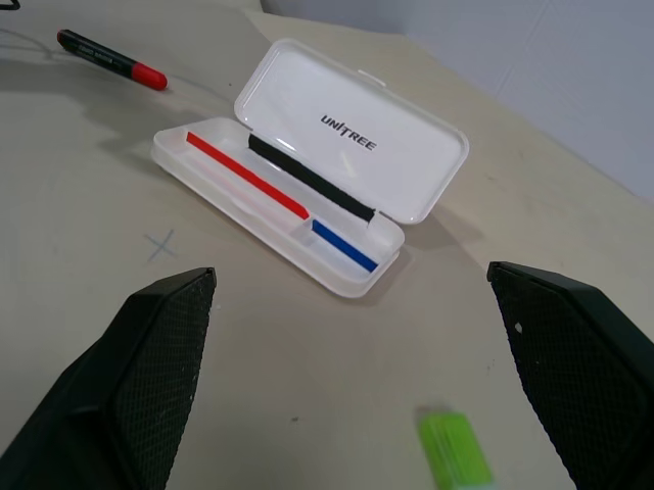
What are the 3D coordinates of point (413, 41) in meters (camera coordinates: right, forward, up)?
(0.210, 0.919, 0.461)

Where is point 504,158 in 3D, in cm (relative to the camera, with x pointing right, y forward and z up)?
(25.4, 56.0, 11.7)

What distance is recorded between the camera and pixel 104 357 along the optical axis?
0.200 ft

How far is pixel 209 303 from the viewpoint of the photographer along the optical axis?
10.2cm

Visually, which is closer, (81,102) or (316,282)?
(316,282)

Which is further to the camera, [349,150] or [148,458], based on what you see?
[349,150]

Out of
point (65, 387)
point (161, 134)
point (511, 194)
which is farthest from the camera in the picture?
point (511, 194)

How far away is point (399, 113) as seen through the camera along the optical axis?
31.8cm

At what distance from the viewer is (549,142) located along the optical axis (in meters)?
0.675

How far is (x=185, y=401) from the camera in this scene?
8.0 cm

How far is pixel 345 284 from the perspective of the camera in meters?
0.255

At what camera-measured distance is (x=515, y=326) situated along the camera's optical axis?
89mm

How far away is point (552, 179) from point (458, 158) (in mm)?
321

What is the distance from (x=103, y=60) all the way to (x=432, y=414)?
42.7 centimetres

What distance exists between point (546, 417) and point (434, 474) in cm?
14.5

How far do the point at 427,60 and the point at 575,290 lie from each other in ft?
2.871

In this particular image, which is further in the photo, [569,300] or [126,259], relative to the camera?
[126,259]

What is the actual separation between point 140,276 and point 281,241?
0.088m

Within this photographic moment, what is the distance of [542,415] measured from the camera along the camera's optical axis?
0.256 ft

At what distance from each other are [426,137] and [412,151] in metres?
0.016

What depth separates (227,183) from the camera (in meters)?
0.311

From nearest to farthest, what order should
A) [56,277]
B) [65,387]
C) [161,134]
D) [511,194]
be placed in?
[65,387], [56,277], [161,134], [511,194]

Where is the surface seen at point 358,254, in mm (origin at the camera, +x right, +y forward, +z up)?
(27, 297, -9)
